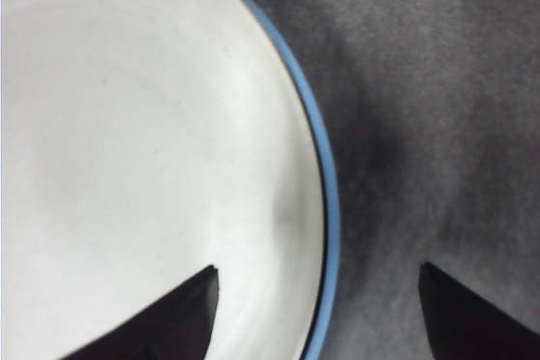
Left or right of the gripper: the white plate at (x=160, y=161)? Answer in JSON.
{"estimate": "left"}

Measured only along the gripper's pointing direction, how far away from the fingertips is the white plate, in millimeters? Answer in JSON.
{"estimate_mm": 53}

